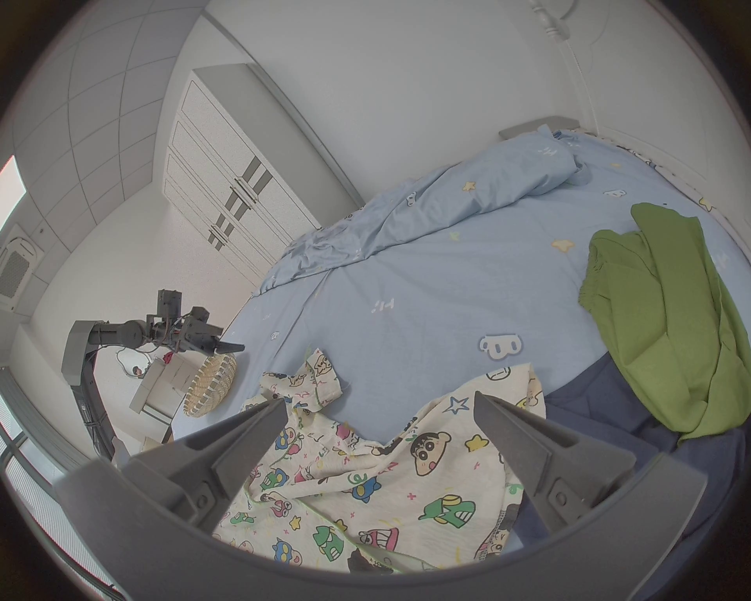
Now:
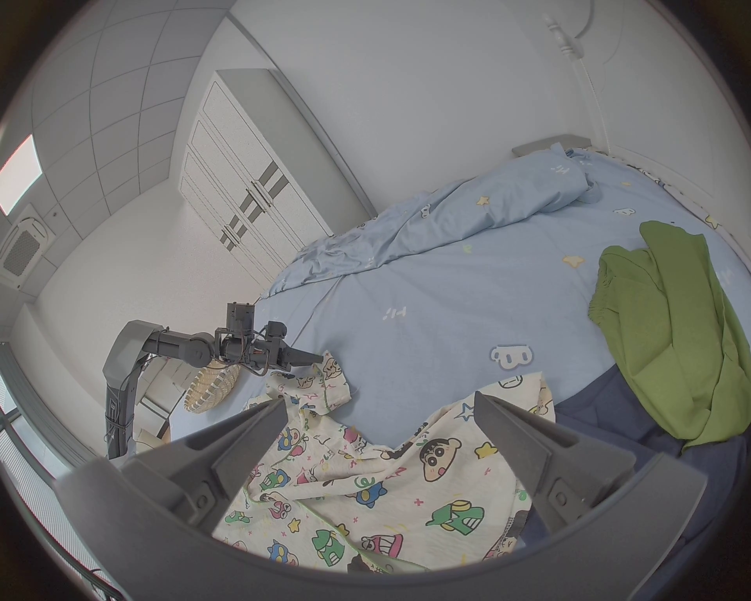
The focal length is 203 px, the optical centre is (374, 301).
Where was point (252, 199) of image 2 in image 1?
[237, 196]
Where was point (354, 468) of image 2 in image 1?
[348, 464]
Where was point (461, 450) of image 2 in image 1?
[451, 444]
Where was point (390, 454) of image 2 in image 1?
[380, 450]
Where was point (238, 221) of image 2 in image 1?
[224, 219]
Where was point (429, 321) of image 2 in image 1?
[417, 312]
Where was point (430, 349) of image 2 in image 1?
[419, 341]
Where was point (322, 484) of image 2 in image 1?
[317, 482]
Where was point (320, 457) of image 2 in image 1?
[316, 455]
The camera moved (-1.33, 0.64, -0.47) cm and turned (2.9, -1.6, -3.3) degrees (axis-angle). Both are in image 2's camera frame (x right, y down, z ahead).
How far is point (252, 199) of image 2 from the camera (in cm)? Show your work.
In image 1: (237, 196)
Lens distortion: too large to triangulate
Depth by eye ≈ 134.1 cm
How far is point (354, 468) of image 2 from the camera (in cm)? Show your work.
In image 1: (348, 464)
Lens distortion: too large to triangulate
Depth by eye ≈ 18.9 cm
